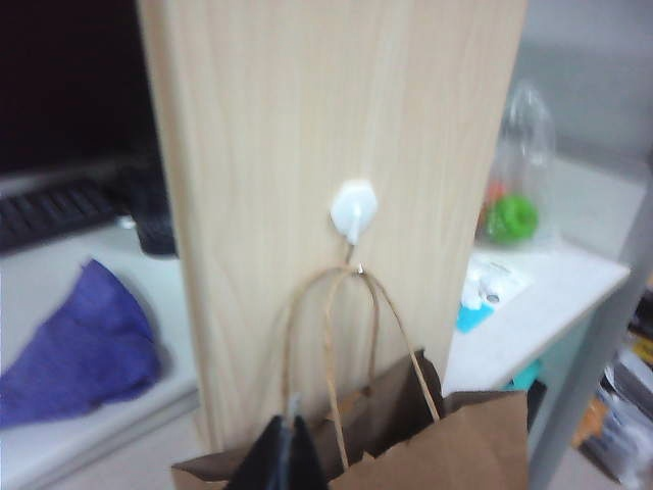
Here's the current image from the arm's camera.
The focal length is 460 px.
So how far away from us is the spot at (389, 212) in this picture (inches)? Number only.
11.4

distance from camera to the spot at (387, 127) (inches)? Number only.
10.3

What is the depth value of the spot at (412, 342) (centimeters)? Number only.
36.3

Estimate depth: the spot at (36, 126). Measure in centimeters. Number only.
57.2

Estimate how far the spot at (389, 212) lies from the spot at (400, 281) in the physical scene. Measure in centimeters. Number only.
5.8

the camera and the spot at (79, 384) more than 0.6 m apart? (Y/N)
N

